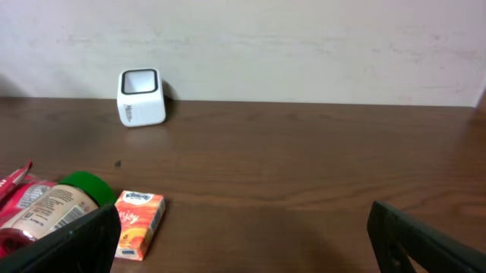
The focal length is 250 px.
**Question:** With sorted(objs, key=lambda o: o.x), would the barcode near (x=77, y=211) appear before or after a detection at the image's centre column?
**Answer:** Before

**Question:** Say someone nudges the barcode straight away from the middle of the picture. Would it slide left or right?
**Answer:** Left

